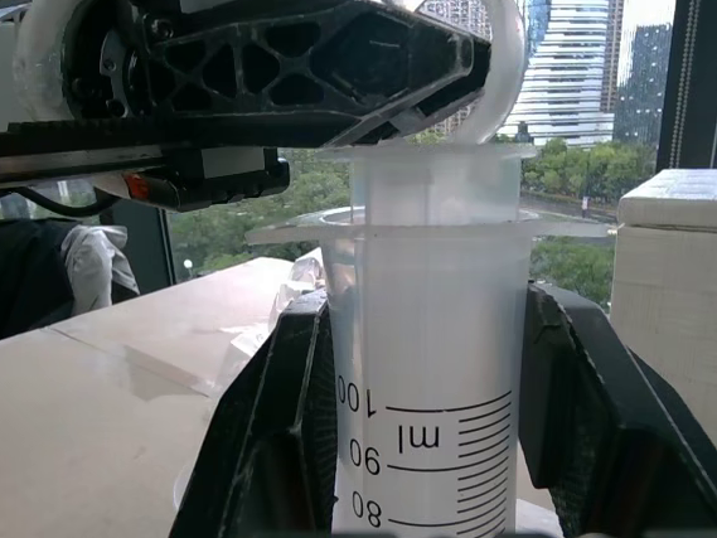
what depth is the plunger at (505, 59) at
Round it. Answer: 0.07 m from the camera.
What depth does the camera see point (348, 149) at? Round it. Answer: Its depth is about 0.08 m.
How far away from the viewer does point (163, 391) sit? Round it. Answer: I'd estimate 0.43 m.
